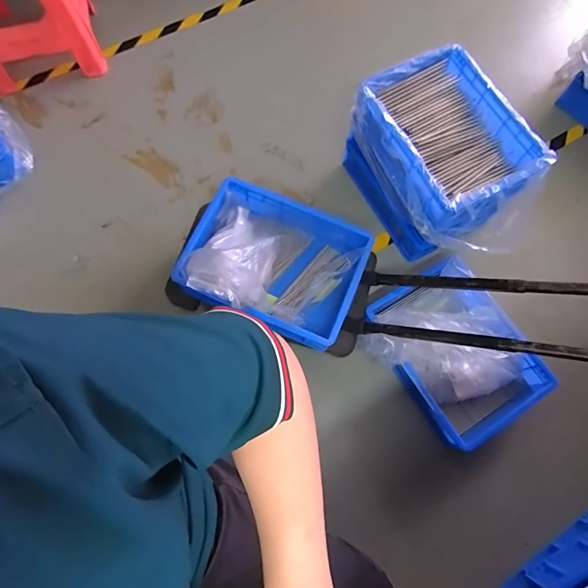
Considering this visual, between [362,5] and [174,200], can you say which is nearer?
[174,200]

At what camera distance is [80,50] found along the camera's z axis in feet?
4.045

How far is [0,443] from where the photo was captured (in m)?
0.126

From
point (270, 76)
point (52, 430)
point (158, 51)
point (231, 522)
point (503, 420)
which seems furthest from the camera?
point (270, 76)

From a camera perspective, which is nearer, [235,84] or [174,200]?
[174,200]

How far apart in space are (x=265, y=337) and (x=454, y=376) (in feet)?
2.623

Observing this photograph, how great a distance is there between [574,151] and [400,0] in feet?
2.762

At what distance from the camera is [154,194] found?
121.0 cm

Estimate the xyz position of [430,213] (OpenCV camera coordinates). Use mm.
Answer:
(318, -187, 944)

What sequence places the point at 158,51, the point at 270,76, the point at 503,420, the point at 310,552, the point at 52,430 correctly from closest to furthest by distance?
the point at 52,430 < the point at 310,552 < the point at 503,420 < the point at 158,51 < the point at 270,76

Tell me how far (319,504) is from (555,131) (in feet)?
4.746

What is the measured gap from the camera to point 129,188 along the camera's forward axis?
122.2 cm

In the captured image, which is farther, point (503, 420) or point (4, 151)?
point (4, 151)

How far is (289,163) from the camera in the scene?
126.0 centimetres

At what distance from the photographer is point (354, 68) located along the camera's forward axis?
1.626 meters

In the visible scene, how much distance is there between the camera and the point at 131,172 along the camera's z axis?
4.062 ft

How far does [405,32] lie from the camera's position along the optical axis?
1540 mm

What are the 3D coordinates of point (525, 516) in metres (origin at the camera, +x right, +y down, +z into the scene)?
(0.556, 0.535, 0.974)

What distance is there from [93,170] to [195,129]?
1.097 ft

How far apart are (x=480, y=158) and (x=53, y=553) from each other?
1088 mm

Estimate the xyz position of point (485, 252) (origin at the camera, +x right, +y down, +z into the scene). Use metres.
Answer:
(0.440, -0.095, 0.930)

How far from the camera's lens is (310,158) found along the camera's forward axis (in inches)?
48.90

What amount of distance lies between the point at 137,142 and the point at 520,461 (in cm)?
143.8
